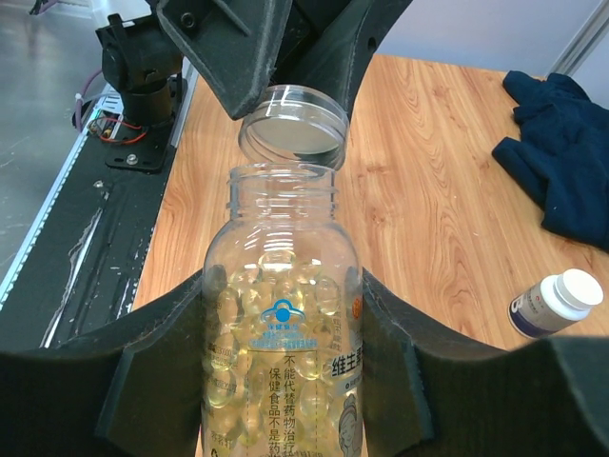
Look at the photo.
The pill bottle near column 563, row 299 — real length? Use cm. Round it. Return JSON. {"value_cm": 9}
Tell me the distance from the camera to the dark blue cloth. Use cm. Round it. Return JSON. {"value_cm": 58}
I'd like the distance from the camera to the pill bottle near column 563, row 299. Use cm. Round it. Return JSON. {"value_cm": 36}
